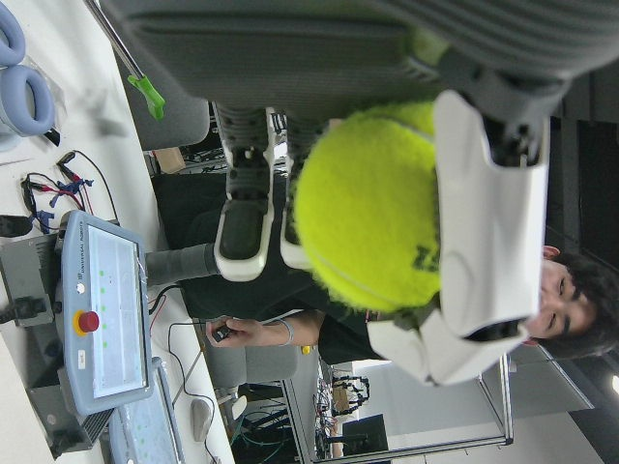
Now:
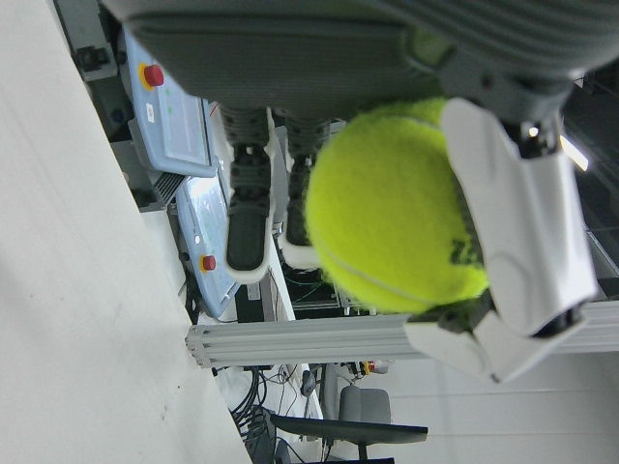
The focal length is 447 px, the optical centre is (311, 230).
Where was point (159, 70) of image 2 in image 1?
[94, 316]
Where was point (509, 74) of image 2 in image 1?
on the gripper
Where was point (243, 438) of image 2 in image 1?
out of view
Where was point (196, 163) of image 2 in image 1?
[131, 390]
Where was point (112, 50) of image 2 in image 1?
[50, 300]
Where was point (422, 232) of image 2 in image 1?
moved
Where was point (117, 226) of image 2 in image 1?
out of view
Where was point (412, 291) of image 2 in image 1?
moved
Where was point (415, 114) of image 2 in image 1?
moved
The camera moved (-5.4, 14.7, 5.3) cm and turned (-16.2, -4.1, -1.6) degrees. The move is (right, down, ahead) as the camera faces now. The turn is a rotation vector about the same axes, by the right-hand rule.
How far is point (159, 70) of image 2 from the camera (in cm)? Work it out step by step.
Match in image 1: (94, 316)
Lens distortion: small
Without the rotation = (94, 316) rotated by (16.2, 4.1, 1.6) degrees = (134, 182)
Disparity in y = 182 - 70 = 112 px
Pixels from centre = 182 - 230 = -48 px
Depth = (focal length × move down - pixels from centre × move ahead) / disparity = (447 × 14.7 - (-48) × 5.3) / 112 = (6570.9 - (-254.4)) / 112 = 6825.3 / 112 = 60.9 cm
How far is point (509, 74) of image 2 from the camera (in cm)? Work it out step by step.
Match in image 1: it moves with the camera, so can't triangulate
Depth ≈ 7.0 cm
